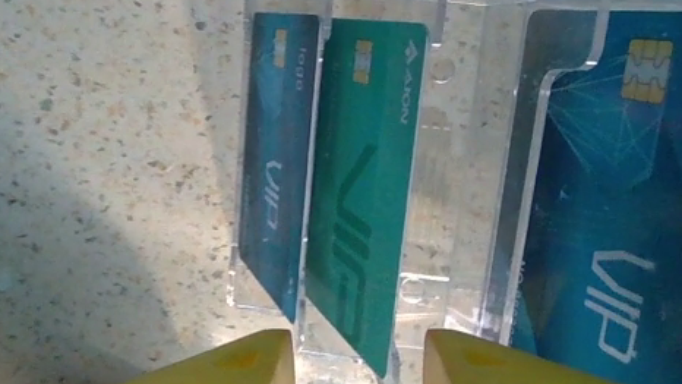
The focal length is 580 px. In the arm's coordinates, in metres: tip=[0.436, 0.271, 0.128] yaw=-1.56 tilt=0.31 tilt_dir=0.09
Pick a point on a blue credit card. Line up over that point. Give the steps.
Blue credit card: at (281, 235)
Spot straight below the gripper: (362, 255)
Gap right in the picture ≈ -0.024 m
Gap up in the picture ≈ -0.004 m
Picture right, in the arm's axes = (cos(yaw), sin(yaw)) = (cos(-1.56), sin(-1.56)) = (0.011, -1.000)
Picture up, in the arm's axes = (-sin(yaw), cos(yaw)) = (1.000, 0.011)
Move = gap right × picture right + gap up × picture up = -0.024 × (0.011, -1.000) + (-0.004) × (1.000, 0.011) = (-0.004, 0.024) m
Goal = tip + move = (0.436, 0.271) + (-0.004, 0.024) = (0.432, 0.295) m
Length of the move = √((-0.004)² + 0.024²) = 0.024 m
Lined up before moving (within 0.02 m)? 0.024 ≥ 0.02, so no
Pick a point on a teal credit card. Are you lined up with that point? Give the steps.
Teal credit card: at (369, 226)
Spot straight below the gripper: (362, 255)
Gap right in the picture ≈ 0.002 m
Gap up in the picture ≈ 0.007 m
Picture right, in the arm's axes = (cos(yaw), sin(yaw)) = (cos(-1.56), sin(-1.56)) = (0.011, -1.000)
Picture up, in the arm's axes = (-sin(yaw), cos(yaw)) = (1.000, 0.011)
Move = gap right × picture right + gap up × picture up = 0.002 × (0.011, -1.000) + 0.007 × (1.000, 0.011) = (0.007, -0.002) m
Goal = tip + move = (0.436, 0.271) + (0.007, -0.002) = (0.443, 0.269) m
Length of the move = √(0.007² + (-0.002)²) = 0.007 m
Lined up (within 0.02 m)? 0.007 < 0.02, so yes
